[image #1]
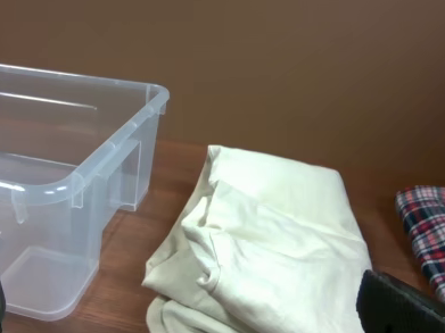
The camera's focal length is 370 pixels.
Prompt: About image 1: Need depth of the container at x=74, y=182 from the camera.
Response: Maybe 0.242 m.

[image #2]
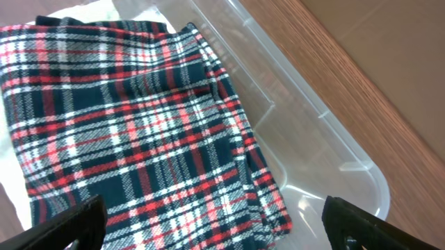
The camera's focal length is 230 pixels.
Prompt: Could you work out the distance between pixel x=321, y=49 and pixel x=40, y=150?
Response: Somewhere around 0.318 m.

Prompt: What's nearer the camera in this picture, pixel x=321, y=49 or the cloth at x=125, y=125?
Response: The cloth at x=125, y=125 is nearer.

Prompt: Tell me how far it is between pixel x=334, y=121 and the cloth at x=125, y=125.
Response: Looks like 0.244 m.

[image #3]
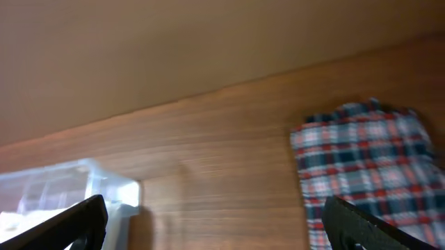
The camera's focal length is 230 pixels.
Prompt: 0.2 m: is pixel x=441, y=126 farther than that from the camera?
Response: Yes.

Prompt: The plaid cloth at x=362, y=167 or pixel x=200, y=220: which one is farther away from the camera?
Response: Pixel x=200, y=220 lies farther out.

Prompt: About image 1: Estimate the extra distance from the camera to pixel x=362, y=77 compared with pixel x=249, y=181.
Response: 0.150 m farther.

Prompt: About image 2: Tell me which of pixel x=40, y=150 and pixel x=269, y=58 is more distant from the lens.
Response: I think pixel x=269, y=58.

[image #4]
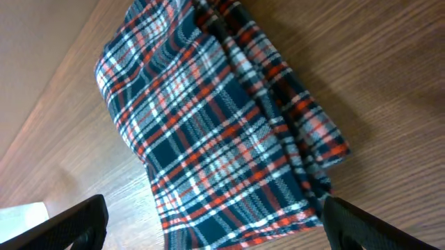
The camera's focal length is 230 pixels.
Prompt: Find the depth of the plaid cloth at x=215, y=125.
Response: Maybe 0.169 m.

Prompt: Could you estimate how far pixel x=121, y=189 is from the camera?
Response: Roughly 0.302 m from the viewpoint.

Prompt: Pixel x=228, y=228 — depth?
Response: I'd estimate 0.174 m.

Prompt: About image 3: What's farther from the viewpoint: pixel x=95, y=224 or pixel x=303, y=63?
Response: I'd go with pixel x=303, y=63.

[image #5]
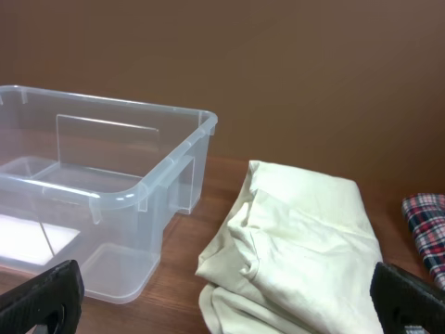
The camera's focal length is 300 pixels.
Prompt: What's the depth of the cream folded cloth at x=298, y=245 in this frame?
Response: The depth is 0.293 m.

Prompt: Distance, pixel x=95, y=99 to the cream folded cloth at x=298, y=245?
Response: It comes to 0.394 m.

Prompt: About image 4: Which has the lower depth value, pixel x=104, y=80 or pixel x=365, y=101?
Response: Pixel x=365, y=101, it seems.

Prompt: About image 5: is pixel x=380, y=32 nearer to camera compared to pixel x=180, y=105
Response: Yes.

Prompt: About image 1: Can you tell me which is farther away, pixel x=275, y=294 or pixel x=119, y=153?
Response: I think pixel x=119, y=153.

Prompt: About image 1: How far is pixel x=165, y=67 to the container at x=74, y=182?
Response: approx 0.377 m

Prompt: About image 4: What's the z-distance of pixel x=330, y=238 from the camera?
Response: Roughly 0.091 m.

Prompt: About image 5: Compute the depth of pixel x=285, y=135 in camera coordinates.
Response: Depth: 0.595 m.

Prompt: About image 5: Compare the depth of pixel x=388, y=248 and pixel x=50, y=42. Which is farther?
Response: Pixel x=50, y=42 is the farther one.

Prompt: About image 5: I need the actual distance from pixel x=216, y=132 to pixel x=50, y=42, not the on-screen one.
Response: Somewhere around 0.381 m.

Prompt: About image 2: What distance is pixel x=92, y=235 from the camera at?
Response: The depth is 0.084 m.

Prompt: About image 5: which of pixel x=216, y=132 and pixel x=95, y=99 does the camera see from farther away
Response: Pixel x=216, y=132 is the more distant one.

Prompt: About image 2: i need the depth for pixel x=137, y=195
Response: Approximately 0.157 m.

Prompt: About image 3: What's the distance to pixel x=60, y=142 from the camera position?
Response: Roughly 0.589 m.

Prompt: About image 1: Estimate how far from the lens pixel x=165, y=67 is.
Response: It's roughly 0.579 m from the lens.

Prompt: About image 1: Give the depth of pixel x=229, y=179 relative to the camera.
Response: It's roughly 0.405 m from the lens.

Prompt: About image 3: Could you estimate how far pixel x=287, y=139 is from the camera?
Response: The depth is 0.397 m.

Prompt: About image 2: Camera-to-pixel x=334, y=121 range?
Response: I'd say 0.284 m.

